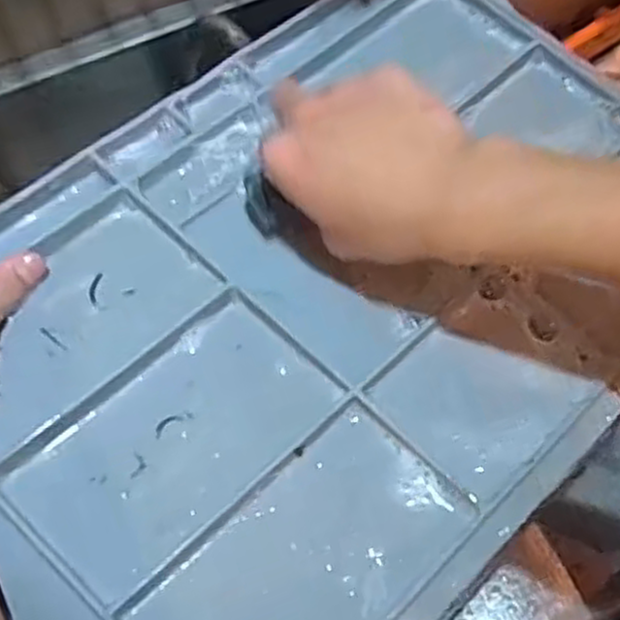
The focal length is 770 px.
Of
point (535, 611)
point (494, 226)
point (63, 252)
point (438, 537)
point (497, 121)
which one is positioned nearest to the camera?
point (494, 226)

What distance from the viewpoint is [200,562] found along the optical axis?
0.34 meters

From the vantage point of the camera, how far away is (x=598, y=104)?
47.3cm

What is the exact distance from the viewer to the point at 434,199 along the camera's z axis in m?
0.33

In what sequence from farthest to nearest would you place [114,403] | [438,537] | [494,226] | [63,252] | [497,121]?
1. [497,121]
2. [63,252]
3. [114,403]
4. [438,537]
5. [494,226]

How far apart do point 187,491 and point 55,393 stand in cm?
8.0

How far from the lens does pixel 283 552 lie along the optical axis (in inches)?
13.75

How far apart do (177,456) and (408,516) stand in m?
0.12

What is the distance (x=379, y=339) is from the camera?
0.40 metres

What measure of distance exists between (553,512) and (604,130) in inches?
26.86

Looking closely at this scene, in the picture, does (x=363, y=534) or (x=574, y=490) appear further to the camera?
(x=574, y=490)

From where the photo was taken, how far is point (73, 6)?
0.71 m

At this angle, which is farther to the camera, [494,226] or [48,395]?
[48,395]

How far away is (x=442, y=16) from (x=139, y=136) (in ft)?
0.69

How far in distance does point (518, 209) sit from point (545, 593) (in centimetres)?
80.8

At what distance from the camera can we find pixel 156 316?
408 mm

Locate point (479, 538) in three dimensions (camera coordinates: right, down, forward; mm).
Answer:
(79, 106, 342)

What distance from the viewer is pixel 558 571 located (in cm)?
96.9

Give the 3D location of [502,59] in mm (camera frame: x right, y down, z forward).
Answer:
(122, -156, 494)

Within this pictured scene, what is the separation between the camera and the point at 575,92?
480 mm

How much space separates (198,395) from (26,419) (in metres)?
0.08

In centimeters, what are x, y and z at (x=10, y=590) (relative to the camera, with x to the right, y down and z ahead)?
(-13.2, 12.5, 34.5)

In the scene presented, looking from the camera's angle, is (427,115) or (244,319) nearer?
(427,115)
